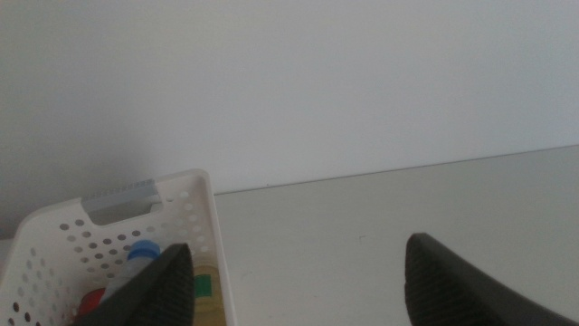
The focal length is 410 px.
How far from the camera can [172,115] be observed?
1.690ft

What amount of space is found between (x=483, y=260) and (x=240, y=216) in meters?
0.31

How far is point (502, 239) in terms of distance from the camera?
476 mm

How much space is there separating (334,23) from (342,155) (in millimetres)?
191

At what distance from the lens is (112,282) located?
406 millimetres

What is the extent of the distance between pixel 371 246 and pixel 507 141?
0.874 feet

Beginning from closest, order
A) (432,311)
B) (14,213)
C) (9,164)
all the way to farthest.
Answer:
(432,311)
(9,164)
(14,213)

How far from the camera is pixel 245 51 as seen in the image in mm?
469

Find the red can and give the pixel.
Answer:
[89,302]

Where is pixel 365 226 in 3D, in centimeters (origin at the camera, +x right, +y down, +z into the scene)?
(9.0, 7.9, 51.9)

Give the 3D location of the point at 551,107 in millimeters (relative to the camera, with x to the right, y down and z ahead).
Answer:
(346, -77, 552)

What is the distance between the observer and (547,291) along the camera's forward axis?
0.42 meters

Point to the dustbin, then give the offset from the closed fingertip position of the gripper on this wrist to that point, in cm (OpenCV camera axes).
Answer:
[109,237], offset (-19.8, 4.9, 31.6)

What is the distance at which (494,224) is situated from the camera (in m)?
0.50

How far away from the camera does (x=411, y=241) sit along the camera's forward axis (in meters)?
0.11

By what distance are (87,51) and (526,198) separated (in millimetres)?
553

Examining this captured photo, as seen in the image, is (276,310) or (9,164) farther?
(9,164)

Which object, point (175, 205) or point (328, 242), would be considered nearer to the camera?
point (175, 205)

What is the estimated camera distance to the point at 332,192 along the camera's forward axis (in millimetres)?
578

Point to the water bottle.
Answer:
(141, 252)
